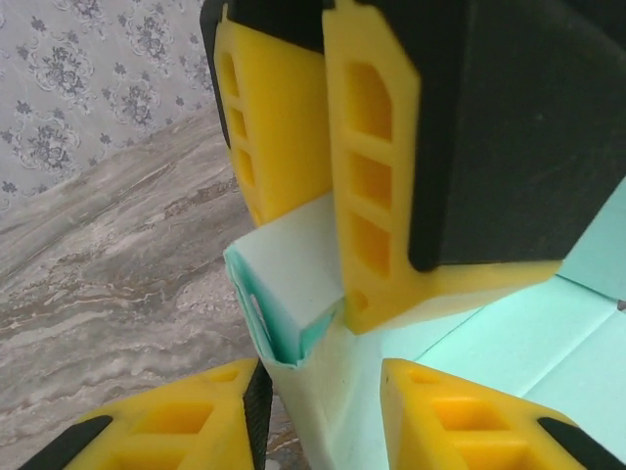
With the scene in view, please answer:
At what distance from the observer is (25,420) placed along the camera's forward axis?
19.5cm

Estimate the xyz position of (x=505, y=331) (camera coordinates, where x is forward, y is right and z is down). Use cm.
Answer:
(17.5, 8.6, 4.4)

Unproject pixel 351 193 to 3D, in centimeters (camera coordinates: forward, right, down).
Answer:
(6.2, 0.5, -0.7)

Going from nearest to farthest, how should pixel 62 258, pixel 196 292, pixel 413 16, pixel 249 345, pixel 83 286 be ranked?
pixel 413 16
pixel 249 345
pixel 196 292
pixel 83 286
pixel 62 258

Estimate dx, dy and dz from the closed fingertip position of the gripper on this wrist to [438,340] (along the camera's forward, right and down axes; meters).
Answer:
(0.085, 0.055, 0.014)

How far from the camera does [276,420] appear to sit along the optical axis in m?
0.169

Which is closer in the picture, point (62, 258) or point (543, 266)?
point (543, 266)

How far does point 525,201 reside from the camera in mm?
52

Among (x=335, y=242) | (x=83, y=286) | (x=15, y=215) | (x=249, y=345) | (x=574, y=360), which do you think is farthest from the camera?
(x=15, y=215)

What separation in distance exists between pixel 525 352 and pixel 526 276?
0.125m

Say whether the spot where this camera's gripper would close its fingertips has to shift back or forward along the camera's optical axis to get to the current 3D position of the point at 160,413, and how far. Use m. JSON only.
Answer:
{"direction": "back", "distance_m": 0.025}

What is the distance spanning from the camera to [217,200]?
0.329 meters

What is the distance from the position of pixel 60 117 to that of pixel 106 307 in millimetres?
297

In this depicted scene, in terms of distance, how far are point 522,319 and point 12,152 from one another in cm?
49.7

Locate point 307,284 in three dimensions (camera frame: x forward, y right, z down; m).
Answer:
(0.081, -0.002, 0.010)

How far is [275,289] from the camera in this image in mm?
81

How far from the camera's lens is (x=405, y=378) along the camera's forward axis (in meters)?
0.077

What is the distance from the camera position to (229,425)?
61 millimetres

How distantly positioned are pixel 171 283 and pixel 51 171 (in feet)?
0.976

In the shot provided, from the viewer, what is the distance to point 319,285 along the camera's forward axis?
0.080 m

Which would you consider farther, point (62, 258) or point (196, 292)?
point (62, 258)

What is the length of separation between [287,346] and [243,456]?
0.021 meters

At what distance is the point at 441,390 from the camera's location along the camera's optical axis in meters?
0.072

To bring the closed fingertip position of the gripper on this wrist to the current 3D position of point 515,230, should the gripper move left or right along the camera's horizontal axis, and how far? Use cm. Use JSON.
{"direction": "right", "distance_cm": 2.7}

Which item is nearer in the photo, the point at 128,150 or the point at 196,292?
the point at 196,292

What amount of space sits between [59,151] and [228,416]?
488 mm

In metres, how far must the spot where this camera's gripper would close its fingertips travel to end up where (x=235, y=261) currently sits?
0.036
